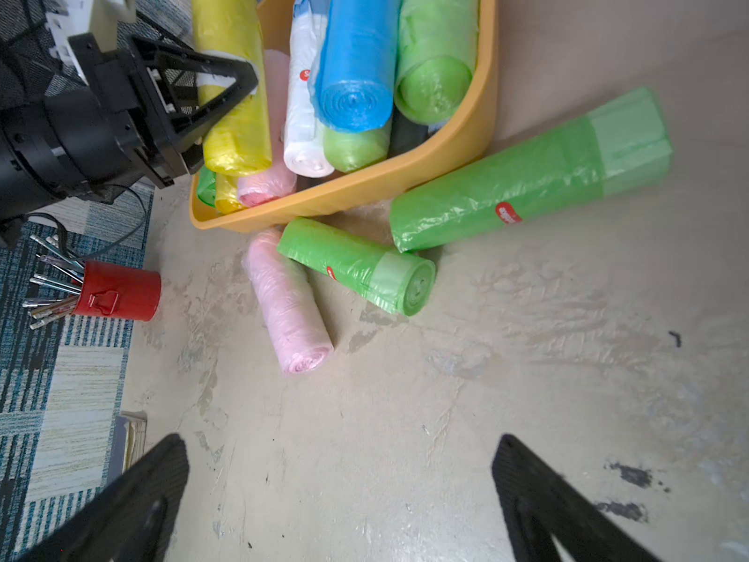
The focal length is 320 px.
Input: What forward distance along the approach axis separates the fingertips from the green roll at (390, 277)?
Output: Close to 14.3 cm.
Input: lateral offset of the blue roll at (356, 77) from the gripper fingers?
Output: Close to 0.7 cm right.
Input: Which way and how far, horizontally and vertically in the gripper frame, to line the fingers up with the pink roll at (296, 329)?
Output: Shift 4.0 cm left and 7.6 cm down.
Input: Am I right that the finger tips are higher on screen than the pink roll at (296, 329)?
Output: No.
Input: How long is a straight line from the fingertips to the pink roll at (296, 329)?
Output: 19.3 cm away.
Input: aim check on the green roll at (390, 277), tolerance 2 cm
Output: no
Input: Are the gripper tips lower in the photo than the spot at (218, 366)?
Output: Yes.
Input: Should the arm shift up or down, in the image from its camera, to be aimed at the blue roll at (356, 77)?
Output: Direction: up.
